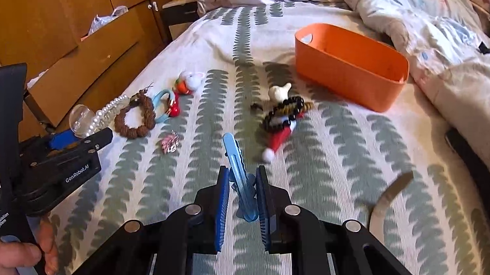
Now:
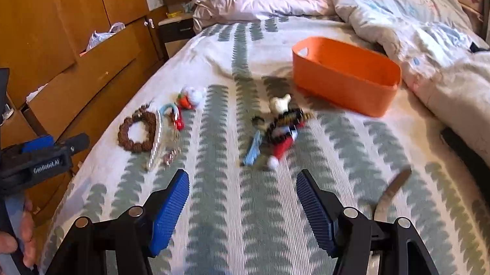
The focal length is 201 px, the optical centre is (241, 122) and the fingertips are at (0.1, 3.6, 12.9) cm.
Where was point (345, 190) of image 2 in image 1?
[342, 188]
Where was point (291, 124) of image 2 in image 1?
[291, 113]
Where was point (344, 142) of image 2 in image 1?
[345, 136]
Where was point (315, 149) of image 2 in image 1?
[314, 142]
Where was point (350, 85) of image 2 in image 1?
[354, 76]
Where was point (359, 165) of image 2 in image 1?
[359, 163]
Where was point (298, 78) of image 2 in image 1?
[300, 65]
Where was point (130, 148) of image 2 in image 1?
[126, 134]
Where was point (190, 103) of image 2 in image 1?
[188, 89]
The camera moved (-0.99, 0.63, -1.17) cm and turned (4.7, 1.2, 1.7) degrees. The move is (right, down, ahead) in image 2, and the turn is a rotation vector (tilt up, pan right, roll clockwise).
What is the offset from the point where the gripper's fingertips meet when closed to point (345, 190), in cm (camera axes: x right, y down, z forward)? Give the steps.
Same point in image 1: (342, 188)
Lens distortion: too large to triangulate
Depth by eye ≈ 18.9 cm
Right of the camera ≈ 11.3 cm
Down from the camera ≈ 7.4 cm
Offset = (right, down, depth) - fingertips = (11.3, 7.4, 18.9) - (0.1, 3.6, 12.9) = (11.2, 3.8, 6.0) cm
Between the fingers? no
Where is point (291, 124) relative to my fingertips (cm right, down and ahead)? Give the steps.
Same point in image 1: (291, 113)
Lens distortion: small
Corrected for the turn = (291, 113) rotated by (-4.7, -1.2, -1.7) degrees = (286, 128)
Parallax in x = 286 - 291 = -5 px, too small to triangulate
Depth by eye ≈ 25.5 cm
Right of the camera ≈ 6.5 cm
Down from the camera ≈ 0.3 cm
Offset = (right, down, depth) - fingertips = (6.5, 0.3, 25.5) - (0.1, 3.6, 12.9) = (6.4, -3.3, 12.6) cm
Between the fingers? no
